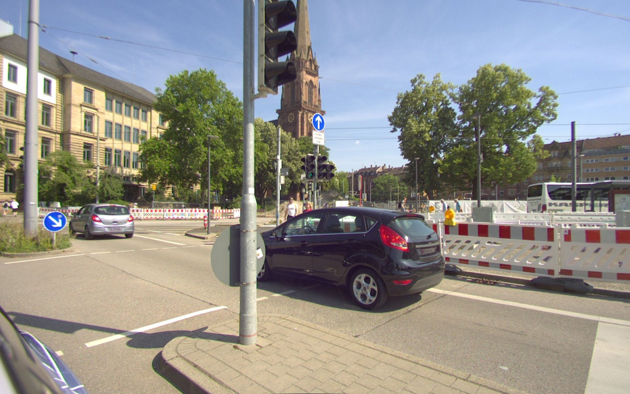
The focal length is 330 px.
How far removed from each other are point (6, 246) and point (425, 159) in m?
45.2

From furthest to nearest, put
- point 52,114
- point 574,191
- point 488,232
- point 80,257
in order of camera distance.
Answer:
1. point 52,114
2. point 574,191
3. point 80,257
4. point 488,232

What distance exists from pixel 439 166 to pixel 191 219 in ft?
113

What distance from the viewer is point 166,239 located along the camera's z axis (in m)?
14.6

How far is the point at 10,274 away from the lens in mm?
6920

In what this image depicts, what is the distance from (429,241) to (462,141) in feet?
159

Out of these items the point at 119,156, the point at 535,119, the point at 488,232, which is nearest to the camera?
the point at 488,232

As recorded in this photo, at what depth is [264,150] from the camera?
50.4 m

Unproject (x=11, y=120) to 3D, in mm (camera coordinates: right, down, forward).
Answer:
(-37296, -9134, 40868)

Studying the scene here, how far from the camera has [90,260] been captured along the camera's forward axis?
8.37 m

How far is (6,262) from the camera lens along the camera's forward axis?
836cm

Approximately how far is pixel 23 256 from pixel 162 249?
11.7ft

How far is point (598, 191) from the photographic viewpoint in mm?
21620

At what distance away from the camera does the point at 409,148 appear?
46.1 m

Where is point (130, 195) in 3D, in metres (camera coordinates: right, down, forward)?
(-32.99, -0.03, 60.25)

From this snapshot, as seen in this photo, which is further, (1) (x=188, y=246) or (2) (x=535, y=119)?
(2) (x=535, y=119)

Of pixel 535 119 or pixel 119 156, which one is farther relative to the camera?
pixel 119 156

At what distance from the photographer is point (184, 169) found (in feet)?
149

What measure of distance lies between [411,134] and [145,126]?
4748 centimetres

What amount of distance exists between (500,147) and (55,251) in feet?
147

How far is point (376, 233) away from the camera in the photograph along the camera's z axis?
5.53 m

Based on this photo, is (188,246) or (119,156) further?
(119,156)

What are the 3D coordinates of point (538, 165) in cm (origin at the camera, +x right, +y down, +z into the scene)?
(3029, -385, 4342)
